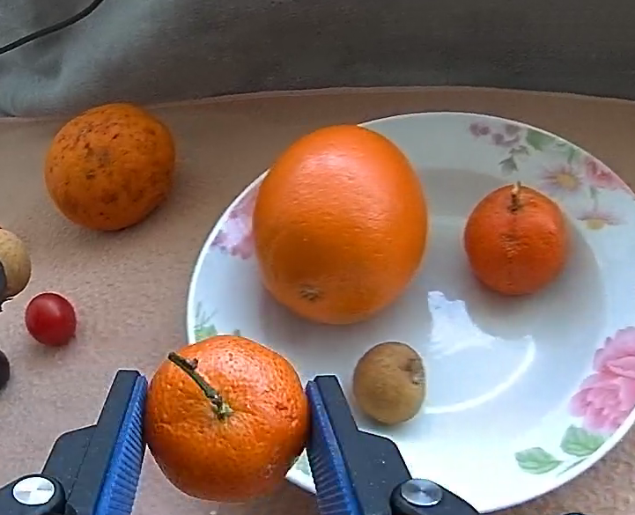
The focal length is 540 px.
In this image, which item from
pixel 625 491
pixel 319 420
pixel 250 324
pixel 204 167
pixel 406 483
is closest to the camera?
pixel 406 483

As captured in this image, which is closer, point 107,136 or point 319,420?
point 319,420

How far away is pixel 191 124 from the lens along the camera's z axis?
0.324 m

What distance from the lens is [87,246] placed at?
0.272 meters

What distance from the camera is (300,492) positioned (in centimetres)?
16.8

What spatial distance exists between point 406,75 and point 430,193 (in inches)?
3.38

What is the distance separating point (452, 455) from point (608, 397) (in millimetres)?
52

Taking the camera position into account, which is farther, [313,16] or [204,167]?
[204,167]

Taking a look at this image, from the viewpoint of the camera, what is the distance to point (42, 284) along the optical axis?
0.849ft

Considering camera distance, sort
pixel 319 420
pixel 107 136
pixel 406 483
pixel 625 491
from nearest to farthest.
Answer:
pixel 406 483 → pixel 319 420 → pixel 625 491 → pixel 107 136

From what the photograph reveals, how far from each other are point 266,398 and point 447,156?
167 mm

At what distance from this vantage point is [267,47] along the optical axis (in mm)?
279

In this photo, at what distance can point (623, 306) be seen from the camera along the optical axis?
16.8 centimetres

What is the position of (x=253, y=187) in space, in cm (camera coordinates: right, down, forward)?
(-2.8, -3.1, 23.3)

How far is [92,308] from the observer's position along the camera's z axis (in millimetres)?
242

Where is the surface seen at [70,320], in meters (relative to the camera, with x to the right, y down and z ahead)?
(-0.111, 0.029, 0.227)

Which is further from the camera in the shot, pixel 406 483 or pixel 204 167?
pixel 204 167

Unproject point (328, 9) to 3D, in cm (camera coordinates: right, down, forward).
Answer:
(0.9, -12.5, 25.4)

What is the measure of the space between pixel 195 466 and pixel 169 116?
0.274 meters

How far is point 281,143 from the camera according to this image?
293 millimetres

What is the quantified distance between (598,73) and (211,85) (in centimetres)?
22.3

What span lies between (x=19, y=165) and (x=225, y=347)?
315 mm

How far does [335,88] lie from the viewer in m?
0.299
